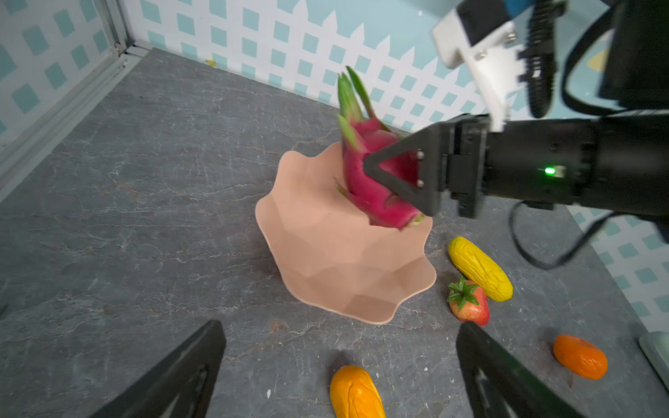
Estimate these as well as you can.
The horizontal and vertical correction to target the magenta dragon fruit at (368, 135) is three centimetres right and four centimetres up.
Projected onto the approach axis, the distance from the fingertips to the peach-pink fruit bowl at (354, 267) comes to twenty centimetres.
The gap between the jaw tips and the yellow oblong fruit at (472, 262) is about thirty-seven centimetres.
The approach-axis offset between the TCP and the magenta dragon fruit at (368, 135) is nineteen centimetres.
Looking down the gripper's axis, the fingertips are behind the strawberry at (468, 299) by eighteen centimetres.
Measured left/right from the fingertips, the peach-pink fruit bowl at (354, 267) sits three centimetres right.
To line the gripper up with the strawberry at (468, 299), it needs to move nineteen centimetres right.
